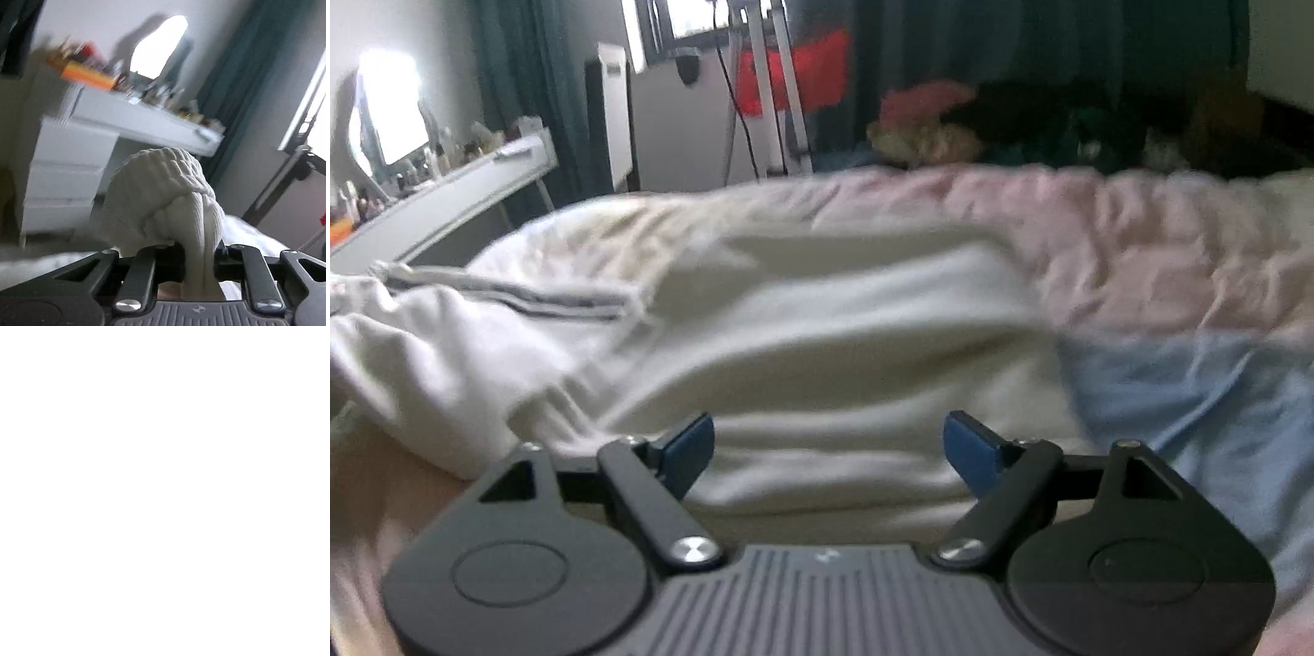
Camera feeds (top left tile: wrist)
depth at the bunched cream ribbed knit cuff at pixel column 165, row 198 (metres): 0.107
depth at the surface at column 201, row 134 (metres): 1.536
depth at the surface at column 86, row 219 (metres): 1.172
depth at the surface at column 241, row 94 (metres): 1.776
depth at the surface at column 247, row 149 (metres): 1.748
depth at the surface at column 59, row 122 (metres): 0.835
